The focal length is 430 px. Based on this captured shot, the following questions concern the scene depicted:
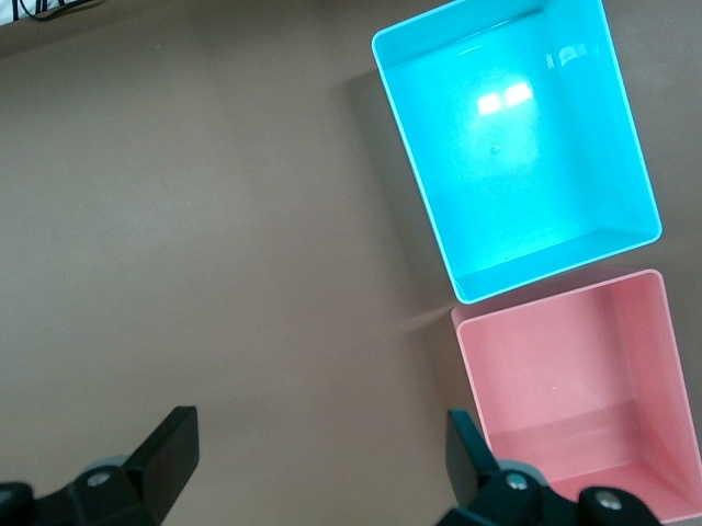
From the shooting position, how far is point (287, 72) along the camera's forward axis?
559 millimetres

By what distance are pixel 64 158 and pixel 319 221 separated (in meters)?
0.37

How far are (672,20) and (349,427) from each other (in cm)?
68.4

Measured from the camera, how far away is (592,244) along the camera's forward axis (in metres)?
0.52

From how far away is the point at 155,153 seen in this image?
1.907 ft

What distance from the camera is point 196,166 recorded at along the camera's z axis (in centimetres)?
58.1

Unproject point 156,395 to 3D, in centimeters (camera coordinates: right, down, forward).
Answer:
(-29.2, 19.3, 62.3)

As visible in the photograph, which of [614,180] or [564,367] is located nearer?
[614,180]

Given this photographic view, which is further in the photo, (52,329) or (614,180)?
(52,329)

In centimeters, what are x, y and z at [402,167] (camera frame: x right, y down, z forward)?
(6.5, -13.1, 56.9)

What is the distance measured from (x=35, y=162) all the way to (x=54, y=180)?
0.115ft

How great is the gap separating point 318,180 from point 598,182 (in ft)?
1.19

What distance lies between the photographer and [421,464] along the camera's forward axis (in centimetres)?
61.7

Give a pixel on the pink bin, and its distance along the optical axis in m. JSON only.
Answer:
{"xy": [569, 382], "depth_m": 0.595}

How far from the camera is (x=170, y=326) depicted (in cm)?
61.0

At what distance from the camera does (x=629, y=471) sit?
0.59 m

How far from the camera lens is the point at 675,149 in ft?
1.79

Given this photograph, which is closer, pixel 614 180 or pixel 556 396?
pixel 614 180
